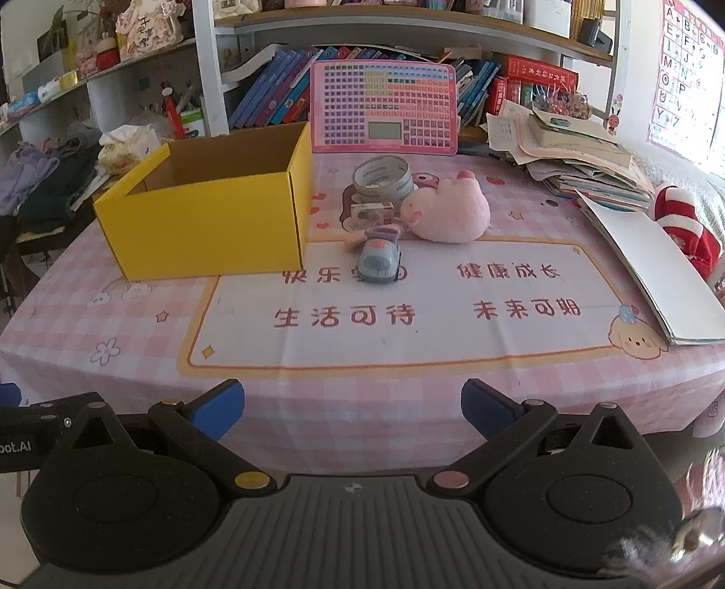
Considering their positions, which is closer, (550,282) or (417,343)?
(417,343)

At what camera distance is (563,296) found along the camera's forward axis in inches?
13.50

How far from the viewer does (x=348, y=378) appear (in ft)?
0.91

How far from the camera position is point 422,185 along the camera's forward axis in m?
0.55

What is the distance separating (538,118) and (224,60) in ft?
2.50

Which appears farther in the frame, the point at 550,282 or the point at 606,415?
the point at 550,282

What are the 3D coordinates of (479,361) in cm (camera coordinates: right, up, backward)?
(11.6, -5.2, -28.4)

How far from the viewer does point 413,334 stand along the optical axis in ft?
1.02

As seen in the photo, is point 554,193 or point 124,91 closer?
point 554,193

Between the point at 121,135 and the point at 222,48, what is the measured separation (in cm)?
34.3

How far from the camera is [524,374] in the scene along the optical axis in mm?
271

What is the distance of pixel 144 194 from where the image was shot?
0.30 m

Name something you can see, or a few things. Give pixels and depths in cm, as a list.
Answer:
- toy car (379, 261): 34.1 cm
- yellow box (213, 222): 32.8 cm

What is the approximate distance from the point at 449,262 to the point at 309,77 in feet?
1.91

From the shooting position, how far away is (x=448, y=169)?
1.993 ft

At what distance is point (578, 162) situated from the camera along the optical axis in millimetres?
473

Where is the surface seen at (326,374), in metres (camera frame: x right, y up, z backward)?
(-0.019, -0.060, -0.280)

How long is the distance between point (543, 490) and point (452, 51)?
2.947ft
